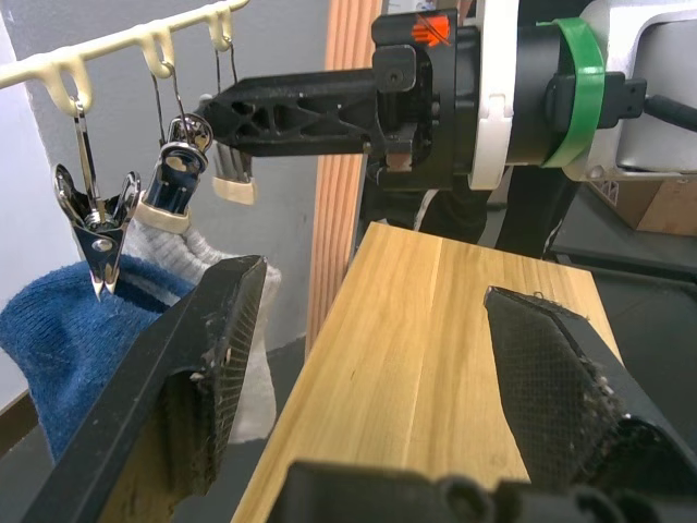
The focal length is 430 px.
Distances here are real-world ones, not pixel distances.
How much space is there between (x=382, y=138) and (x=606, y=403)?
10.5cm

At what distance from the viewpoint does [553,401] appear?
0.073 meters

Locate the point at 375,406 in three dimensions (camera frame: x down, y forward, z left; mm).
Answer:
(127, 375, -23)

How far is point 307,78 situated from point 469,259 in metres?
0.442

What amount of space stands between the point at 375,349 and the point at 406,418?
0.085 metres

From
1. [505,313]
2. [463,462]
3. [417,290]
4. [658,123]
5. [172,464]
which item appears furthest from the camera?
[417,290]

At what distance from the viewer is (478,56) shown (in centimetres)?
13.2

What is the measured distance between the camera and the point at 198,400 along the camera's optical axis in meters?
0.063

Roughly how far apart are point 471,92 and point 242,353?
0.352 feet

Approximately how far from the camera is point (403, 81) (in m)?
0.127

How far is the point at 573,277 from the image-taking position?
517mm

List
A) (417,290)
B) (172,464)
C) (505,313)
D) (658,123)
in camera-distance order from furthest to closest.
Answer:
1. (417,290)
2. (658,123)
3. (505,313)
4. (172,464)

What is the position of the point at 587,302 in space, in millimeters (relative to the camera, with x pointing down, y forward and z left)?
(46, 477, -267)

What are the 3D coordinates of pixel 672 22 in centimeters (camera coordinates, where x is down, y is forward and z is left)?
(-7.1, 12.5, -9.6)

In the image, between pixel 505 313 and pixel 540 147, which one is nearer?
pixel 505 313

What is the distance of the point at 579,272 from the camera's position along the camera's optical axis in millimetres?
519

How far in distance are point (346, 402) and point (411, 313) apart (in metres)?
0.139

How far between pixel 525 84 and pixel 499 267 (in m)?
0.426

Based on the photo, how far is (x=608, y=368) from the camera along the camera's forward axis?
0.218 ft

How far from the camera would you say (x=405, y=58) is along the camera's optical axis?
12.4cm

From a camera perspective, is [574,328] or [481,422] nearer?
[574,328]

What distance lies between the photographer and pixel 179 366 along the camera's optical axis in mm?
62
